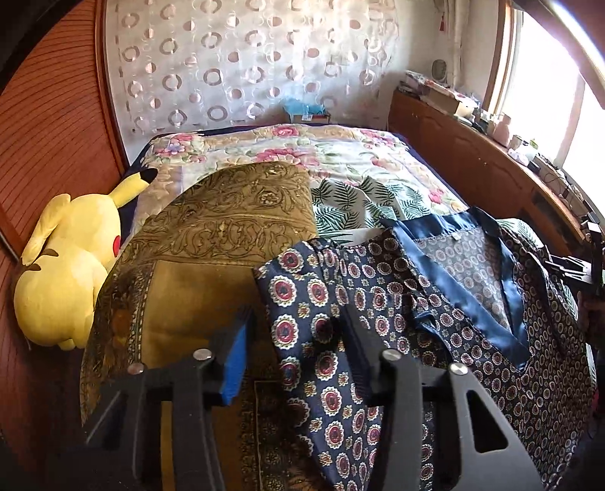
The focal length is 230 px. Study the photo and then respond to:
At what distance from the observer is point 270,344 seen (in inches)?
4.35

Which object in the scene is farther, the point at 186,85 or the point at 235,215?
the point at 186,85

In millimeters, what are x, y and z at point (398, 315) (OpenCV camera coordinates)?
(85, 51, 177)

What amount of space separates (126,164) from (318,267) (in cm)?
112.7

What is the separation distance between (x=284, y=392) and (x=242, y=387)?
0.082 feet

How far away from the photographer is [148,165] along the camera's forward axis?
77.9 centimetres

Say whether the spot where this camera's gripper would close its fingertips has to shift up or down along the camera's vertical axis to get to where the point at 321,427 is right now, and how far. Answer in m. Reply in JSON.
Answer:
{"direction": "down", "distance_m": 0.048}

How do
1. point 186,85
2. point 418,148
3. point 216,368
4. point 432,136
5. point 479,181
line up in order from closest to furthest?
1. point 216,368
2. point 479,181
3. point 186,85
4. point 432,136
5. point 418,148

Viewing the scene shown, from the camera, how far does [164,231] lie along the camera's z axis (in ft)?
0.51

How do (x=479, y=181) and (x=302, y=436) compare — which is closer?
(x=302, y=436)

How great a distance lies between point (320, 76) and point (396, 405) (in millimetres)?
2022

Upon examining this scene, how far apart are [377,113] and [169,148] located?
177.2 cm

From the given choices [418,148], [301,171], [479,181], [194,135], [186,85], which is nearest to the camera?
[301,171]

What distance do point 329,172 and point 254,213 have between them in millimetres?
731

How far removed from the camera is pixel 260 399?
9.8cm

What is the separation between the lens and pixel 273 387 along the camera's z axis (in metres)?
0.10

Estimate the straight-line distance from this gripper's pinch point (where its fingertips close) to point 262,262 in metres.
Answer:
0.04

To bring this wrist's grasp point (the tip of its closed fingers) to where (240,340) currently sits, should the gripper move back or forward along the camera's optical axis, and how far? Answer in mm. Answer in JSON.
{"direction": "back", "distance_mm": 43}

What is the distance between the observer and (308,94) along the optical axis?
1551 mm

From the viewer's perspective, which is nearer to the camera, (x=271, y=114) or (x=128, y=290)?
(x=128, y=290)

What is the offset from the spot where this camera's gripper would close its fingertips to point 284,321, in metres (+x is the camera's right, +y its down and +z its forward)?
(-0.005, -0.004, -0.027)

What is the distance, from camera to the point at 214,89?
1.34 meters

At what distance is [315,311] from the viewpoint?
0.383 feet

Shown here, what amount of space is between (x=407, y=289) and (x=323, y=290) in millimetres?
119

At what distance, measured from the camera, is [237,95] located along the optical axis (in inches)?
56.36

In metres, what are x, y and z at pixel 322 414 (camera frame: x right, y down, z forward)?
(0.013, 0.077, 0.092)

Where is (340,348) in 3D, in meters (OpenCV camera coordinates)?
(0.023, 0.050, 0.116)
